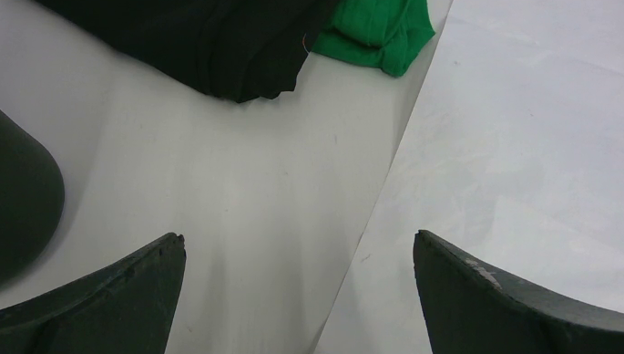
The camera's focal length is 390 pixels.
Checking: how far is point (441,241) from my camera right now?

127 millimetres

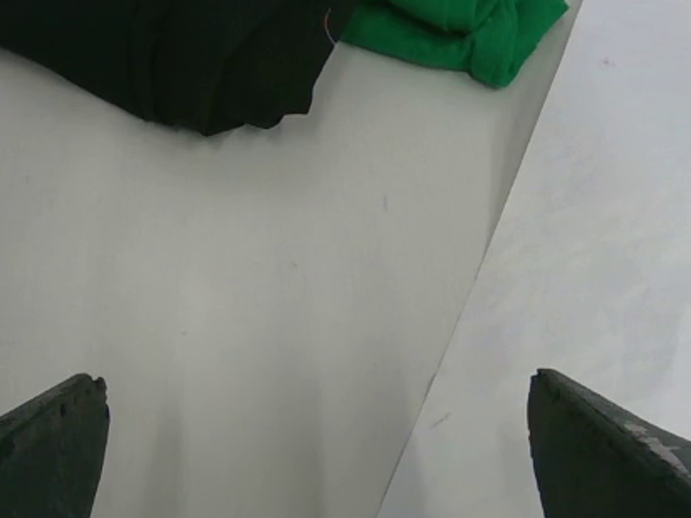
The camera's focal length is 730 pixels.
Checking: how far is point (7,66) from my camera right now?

254 millimetres

